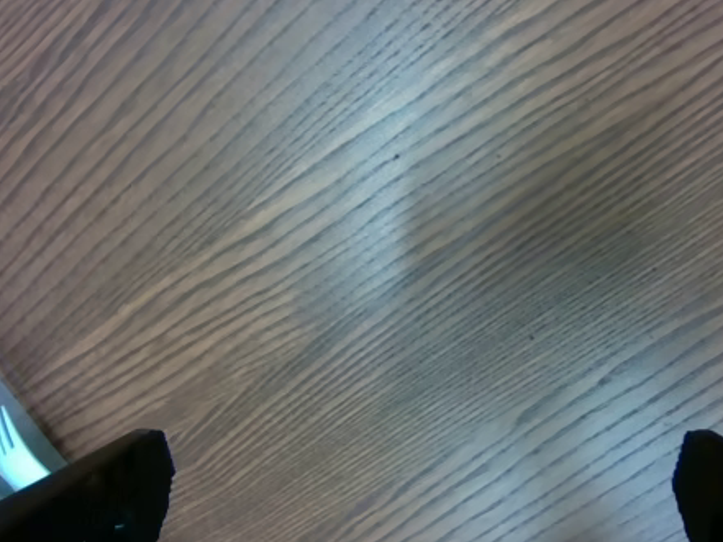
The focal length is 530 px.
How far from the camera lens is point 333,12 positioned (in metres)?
0.238

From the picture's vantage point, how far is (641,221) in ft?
0.761

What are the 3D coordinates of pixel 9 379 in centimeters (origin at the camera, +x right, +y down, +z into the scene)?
(-19.8, 6.1, 32.1)

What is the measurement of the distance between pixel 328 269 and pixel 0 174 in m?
0.177

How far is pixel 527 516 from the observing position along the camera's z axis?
0.914ft

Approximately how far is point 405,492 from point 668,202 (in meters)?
0.200

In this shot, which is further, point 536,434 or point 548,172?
point 536,434

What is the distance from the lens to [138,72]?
0.263 m

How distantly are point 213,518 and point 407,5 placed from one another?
0.963 feet

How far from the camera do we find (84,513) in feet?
0.253

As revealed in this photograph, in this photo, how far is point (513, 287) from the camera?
0.251m

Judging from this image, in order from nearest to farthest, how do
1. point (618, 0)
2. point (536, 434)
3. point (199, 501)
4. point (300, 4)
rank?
point (618, 0) → point (300, 4) → point (536, 434) → point (199, 501)

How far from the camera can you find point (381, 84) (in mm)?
241

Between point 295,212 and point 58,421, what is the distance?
7.51 inches

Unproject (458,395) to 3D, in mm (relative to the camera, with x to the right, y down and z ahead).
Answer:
(50, 64, 270)

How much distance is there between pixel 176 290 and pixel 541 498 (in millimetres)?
221

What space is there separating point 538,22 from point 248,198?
0.514ft

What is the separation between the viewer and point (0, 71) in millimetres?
277

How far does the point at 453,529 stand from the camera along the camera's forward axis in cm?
28.9

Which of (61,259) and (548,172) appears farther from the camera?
(61,259)

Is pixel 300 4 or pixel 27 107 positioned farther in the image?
pixel 27 107

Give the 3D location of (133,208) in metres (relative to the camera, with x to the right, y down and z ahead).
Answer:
(-0.114, -0.032, 0.280)

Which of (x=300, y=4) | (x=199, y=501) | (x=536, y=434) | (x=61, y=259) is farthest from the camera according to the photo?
(x=199, y=501)
